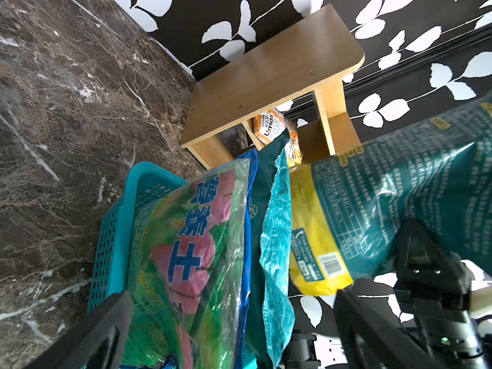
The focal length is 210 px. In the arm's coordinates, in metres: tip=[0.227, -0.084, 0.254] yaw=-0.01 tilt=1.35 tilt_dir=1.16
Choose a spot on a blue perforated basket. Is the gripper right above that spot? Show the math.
Blue perforated basket: pixel (150, 182)
Where the gripper would land: (3, 327)
Offset right in the image ≈ 0.037 m
Offset up in the image ≈ 0.140 m
Image right, in the arm's axes = (cos(yaw), sin(yaw)) = (cos(-0.01), sin(-0.01)) = (1.000, -0.010)
Image up, in the arm's axes = (-sin(yaw), cos(yaw)) = (0.010, 1.000)
Move = offset right × image right + offset up × image up = 0.037 × (1.000, -0.010) + 0.140 × (0.010, 1.000) = (0.038, 0.140) m
Target = tip + move = (0.227, -0.084) + (0.038, 0.140) = (0.265, 0.056) m
Length of the move = √(0.038² + 0.140²) = 0.145 m
Lined up (within 0.02 m)? 0.145 ≥ 0.02, so no
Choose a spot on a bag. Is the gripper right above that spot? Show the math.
Bag: pixel (451, 173)
Where the gripper would land: (3, 327)
Offset right in the image ≈ 0.178 m
Offset up in the image ≈ 0.126 m
Image right, in the arm's axes = (cos(yaw), sin(yaw)) = (cos(-0.01), sin(-0.01)) = (1.000, -0.010)
Image up, in the arm's axes = (-sin(yaw), cos(yaw)) = (0.010, 1.000)
Move = offset right × image right + offset up × image up = 0.178 × (1.000, -0.010) + 0.126 × (0.010, 1.000) = (0.179, 0.124) m
Target = tip + move = (0.227, -0.084) + (0.179, 0.124) = (0.406, 0.040) m
Length of the move = √(0.179² + 0.124²) = 0.218 m
Lined up (within 0.02 m)? 0.218 ≥ 0.02, so no
